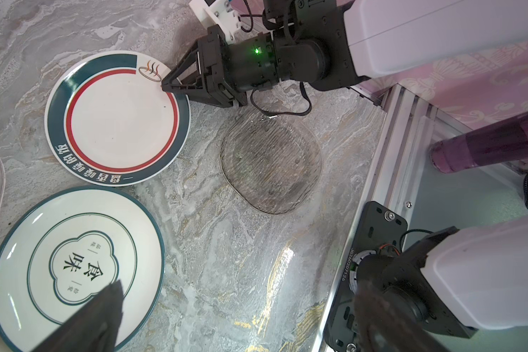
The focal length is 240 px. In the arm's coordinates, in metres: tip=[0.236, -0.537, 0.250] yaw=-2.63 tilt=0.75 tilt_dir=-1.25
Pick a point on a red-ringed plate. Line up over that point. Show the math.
Red-ringed plate: pixel (118, 123)
Where the gripper would land: (204, 249)
Gap right in the image ≈ -0.124 m
Gap up in the image ≈ 0.158 m
Image right, in the arm's axes = (cos(yaw), sin(yaw)) = (cos(-2.63), sin(-2.63)) = (-0.872, -0.490)
Image up, in the arm's axes = (-sin(yaw), cos(yaw)) = (0.490, -0.872)
Move = gap right × image right + gap up × image up = -0.124 × (-0.872, -0.490) + 0.158 × (0.490, -0.872) = (0.186, -0.077) m
New position = tip + move = (0.236, -0.537) + (0.186, -0.077) = (0.422, -0.614) m
Length of the move = √(0.186² + (-0.077)²) = 0.201 m
Lined up before moving (within 0.02 m)? 0.201 ≥ 0.02, so no
